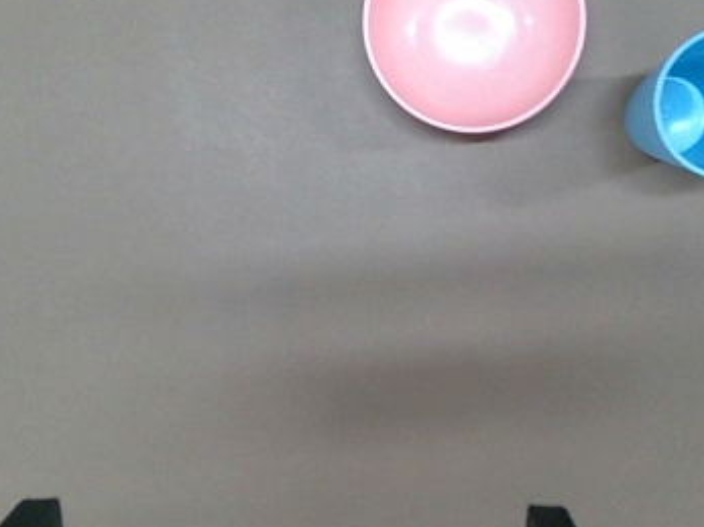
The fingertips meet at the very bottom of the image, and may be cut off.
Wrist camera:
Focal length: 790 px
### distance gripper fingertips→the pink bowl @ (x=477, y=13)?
42.2 cm

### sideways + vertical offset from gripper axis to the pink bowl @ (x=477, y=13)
right: 9.6 cm / up: 16.4 cm

